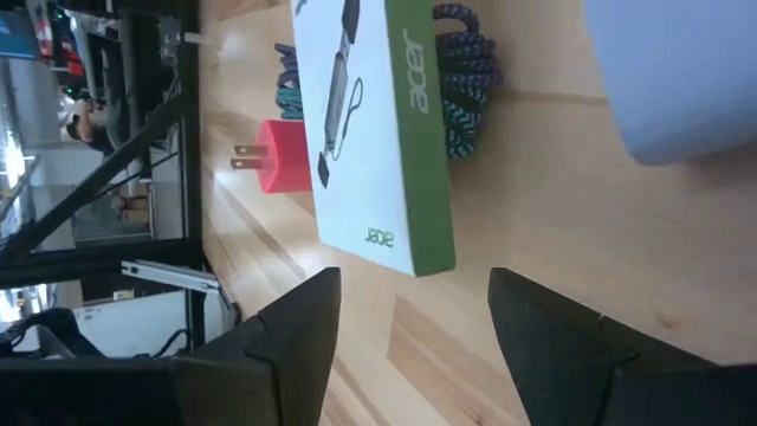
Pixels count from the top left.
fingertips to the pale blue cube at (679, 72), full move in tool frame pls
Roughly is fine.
40 mm right; 56 mm up; 27 mm back
